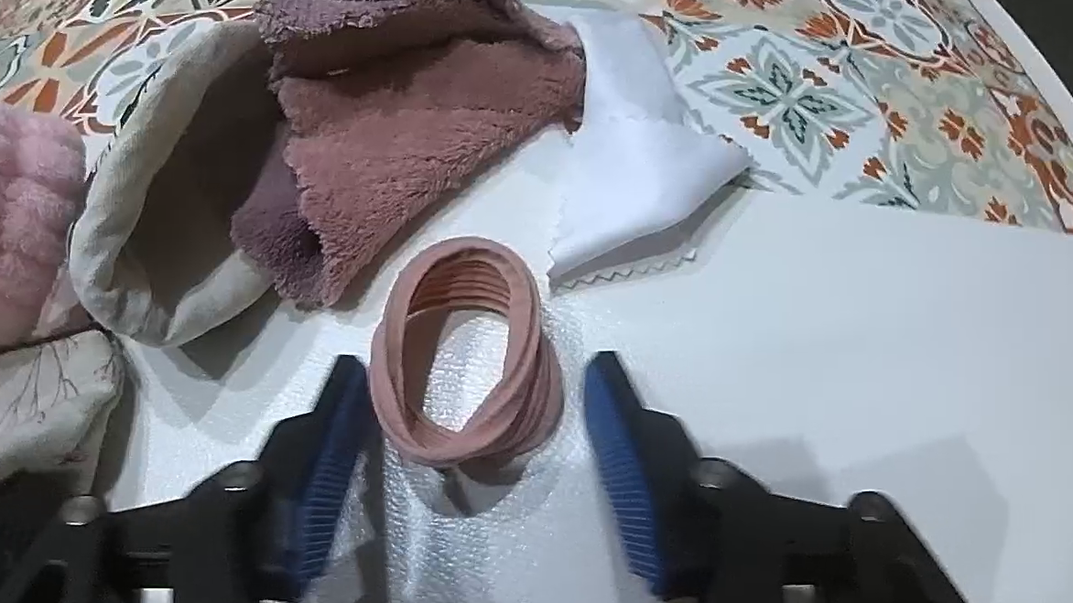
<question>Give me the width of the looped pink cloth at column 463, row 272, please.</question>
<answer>approx. 3.7 cm</answer>
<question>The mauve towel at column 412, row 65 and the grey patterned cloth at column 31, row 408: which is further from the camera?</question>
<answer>the mauve towel</answer>
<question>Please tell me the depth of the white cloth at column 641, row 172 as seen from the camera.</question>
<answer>approx. 14.2 cm</answer>
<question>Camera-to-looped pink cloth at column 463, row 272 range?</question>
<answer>approx. 13.0 cm</answer>
